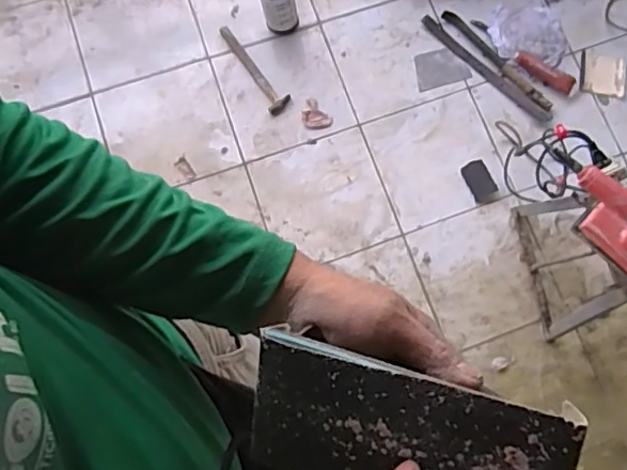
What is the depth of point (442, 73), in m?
1.579
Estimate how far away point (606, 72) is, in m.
1.585
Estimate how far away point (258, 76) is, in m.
1.550
